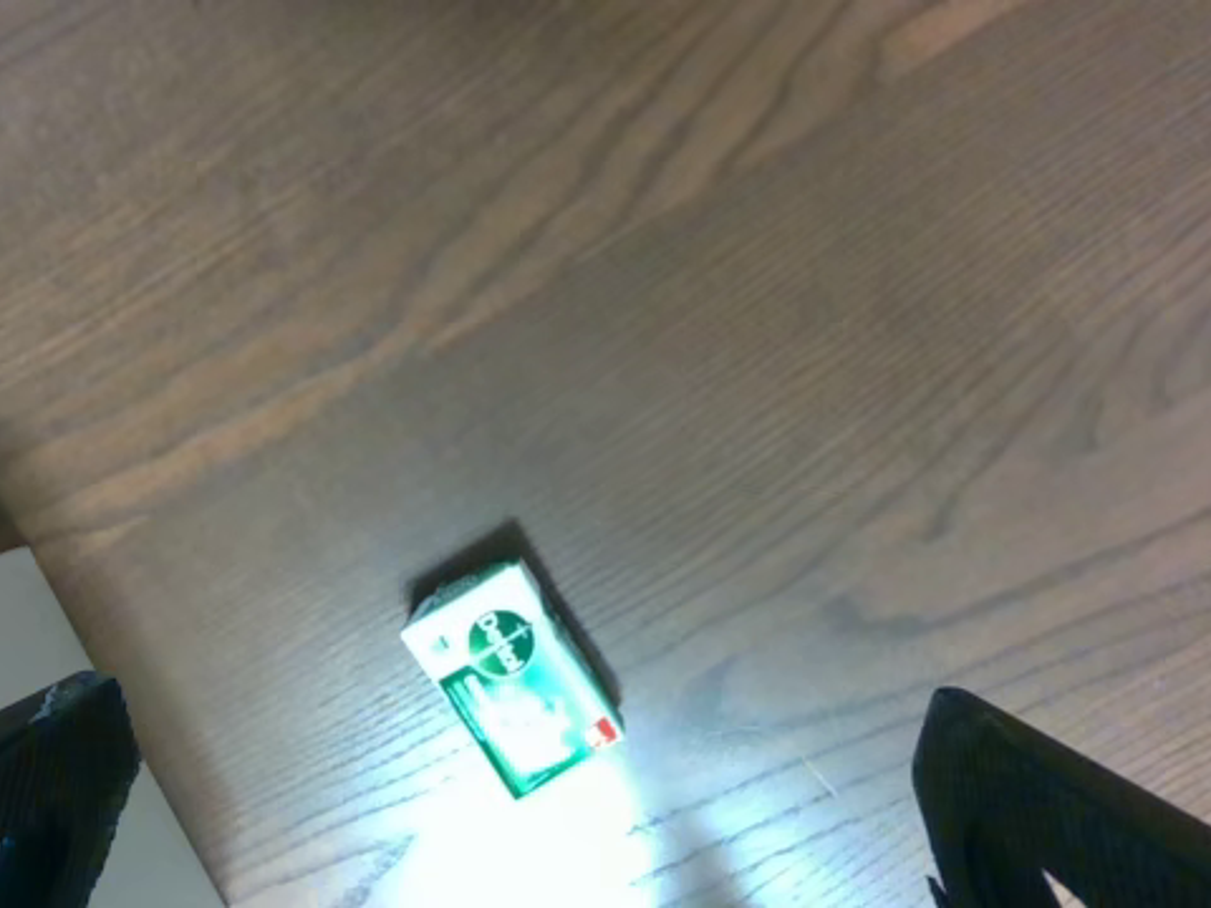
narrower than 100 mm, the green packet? Yes
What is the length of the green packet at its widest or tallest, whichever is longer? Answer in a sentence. Along its longest axis, the green packet measures 88 mm.
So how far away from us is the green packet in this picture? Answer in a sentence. From the viewpoint of this photo, the green packet is 328 mm away.
